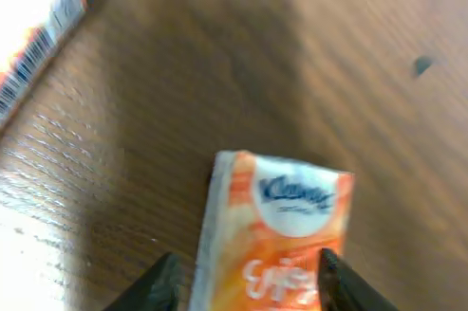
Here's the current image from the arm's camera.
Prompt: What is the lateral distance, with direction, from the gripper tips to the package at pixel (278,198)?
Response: right by 1.2 centimetres

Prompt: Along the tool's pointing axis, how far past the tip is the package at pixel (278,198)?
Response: 1.6 centimetres

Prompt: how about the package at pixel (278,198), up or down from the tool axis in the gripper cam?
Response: up

